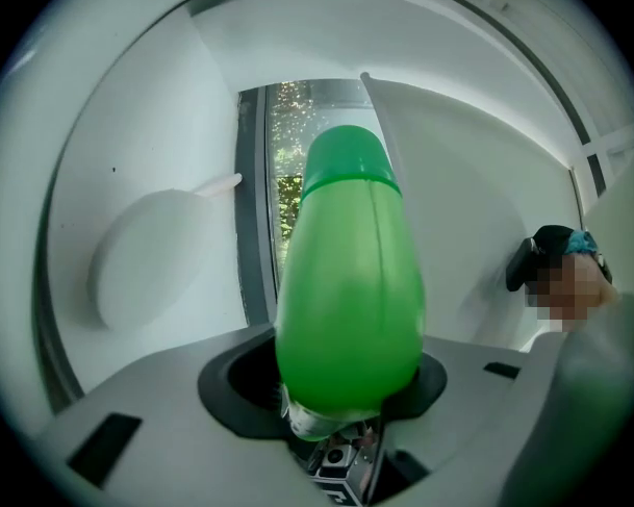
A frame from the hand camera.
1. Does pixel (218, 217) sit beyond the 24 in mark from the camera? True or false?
False.
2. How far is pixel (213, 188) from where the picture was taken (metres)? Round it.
0.24
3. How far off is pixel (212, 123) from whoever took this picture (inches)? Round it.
8
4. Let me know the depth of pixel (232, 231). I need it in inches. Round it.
12
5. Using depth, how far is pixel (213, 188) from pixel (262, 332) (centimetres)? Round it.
28
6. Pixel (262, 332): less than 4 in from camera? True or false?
True.
